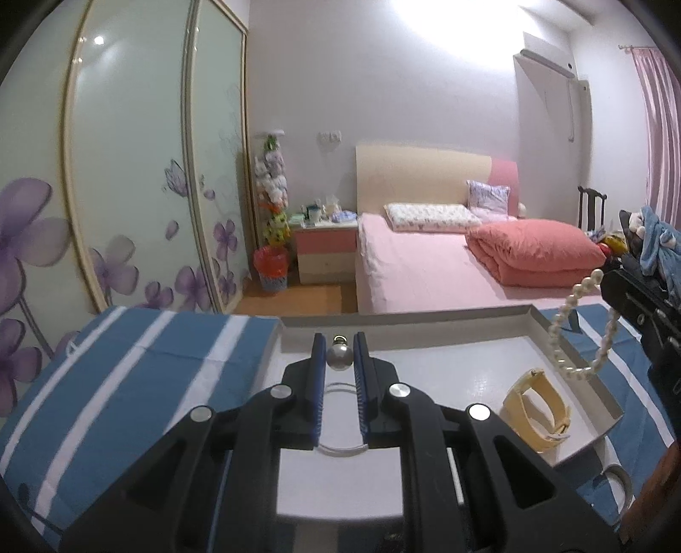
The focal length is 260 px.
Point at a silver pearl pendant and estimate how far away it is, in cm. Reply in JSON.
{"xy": [339, 356], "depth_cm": 11.7}
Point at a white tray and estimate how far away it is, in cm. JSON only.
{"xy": [425, 323], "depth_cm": 28.0}
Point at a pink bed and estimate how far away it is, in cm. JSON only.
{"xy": [447, 264], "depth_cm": 121.0}
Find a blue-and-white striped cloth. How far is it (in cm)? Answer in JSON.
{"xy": [127, 370], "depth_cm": 22.6}
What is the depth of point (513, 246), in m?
0.924
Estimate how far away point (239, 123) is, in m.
1.672
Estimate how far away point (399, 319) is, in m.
0.281
